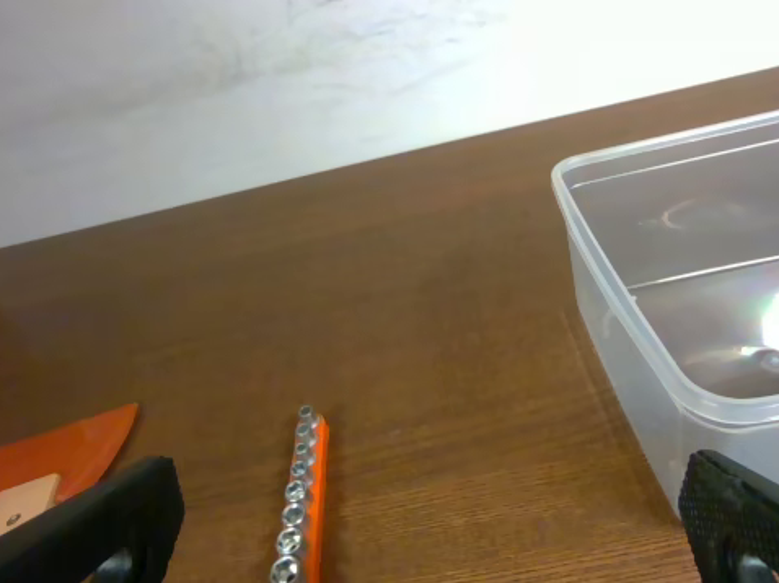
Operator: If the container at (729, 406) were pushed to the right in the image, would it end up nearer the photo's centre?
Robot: no
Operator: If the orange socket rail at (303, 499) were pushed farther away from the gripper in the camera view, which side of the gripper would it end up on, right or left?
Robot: left
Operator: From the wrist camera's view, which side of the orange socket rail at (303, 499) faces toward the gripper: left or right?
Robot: right
